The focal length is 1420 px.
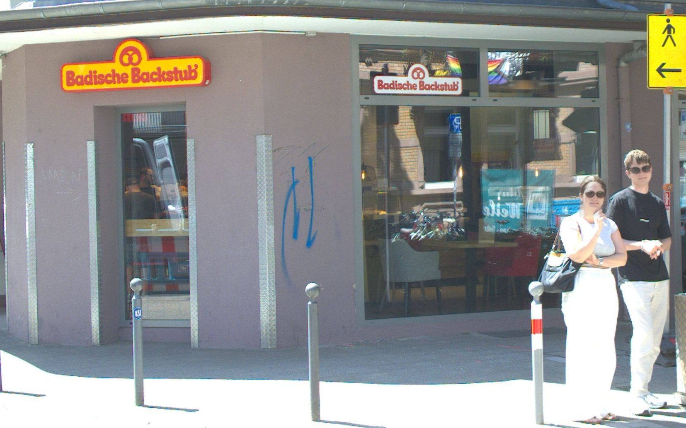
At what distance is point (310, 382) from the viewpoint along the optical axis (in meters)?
11.6

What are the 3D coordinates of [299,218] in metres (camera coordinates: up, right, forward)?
(-0.04, -0.42, 13.68)

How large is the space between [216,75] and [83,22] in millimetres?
1393

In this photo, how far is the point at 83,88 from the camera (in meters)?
14.1

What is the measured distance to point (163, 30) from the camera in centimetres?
1270

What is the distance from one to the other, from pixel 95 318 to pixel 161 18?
334 centimetres

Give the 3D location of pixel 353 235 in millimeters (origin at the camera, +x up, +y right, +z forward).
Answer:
(-212, 107, 13914)

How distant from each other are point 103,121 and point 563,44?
15.5ft

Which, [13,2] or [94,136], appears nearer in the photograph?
[94,136]

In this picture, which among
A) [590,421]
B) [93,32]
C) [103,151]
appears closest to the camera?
[590,421]

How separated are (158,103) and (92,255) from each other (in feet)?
5.50

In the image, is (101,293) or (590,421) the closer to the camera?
(590,421)

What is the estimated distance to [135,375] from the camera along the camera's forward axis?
12.4m

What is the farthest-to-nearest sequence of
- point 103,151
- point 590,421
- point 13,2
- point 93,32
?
point 13,2, point 103,151, point 93,32, point 590,421

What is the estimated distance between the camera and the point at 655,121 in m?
15.4

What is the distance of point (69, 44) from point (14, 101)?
502 cm

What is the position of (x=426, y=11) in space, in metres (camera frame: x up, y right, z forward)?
(2.03, 0.84, 14.30)

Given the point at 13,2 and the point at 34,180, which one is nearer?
the point at 34,180

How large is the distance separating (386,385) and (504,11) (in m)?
4.97

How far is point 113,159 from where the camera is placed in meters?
14.2

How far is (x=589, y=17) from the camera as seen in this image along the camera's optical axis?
1513cm

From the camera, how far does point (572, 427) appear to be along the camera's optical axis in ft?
31.4

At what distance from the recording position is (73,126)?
14.3m
